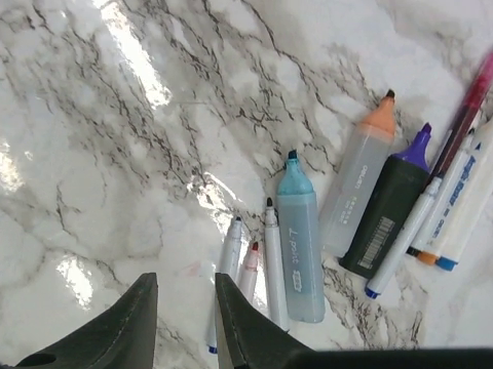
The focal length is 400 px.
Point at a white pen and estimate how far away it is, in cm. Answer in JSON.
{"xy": [423, 204], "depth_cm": 24.0}
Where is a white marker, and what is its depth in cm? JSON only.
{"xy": [277, 309], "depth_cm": 24.8}
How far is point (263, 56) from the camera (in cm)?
23.2
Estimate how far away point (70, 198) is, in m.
0.231
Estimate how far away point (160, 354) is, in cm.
25.2
